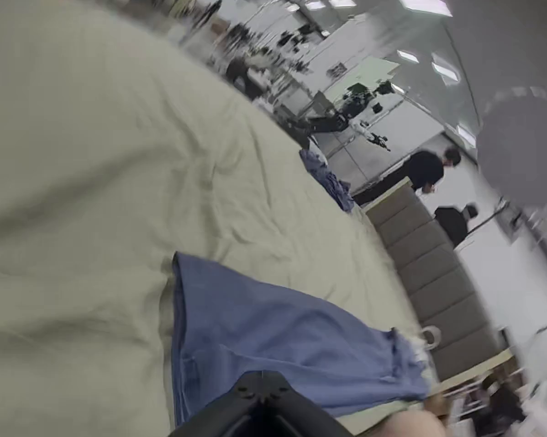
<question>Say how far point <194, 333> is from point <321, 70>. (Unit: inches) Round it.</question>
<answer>Close to 263 in.</answer>
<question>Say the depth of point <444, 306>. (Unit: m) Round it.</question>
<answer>Somewhere near 1.03 m.</answer>
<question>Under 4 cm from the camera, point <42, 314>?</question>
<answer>no</answer>
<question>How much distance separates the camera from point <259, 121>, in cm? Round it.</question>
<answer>Its depth is about 84 cm.</answer>
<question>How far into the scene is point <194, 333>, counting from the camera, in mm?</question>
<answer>Around 168 mm.</answer>
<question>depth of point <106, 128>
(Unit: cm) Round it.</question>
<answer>23 cm, roughly.</answer>
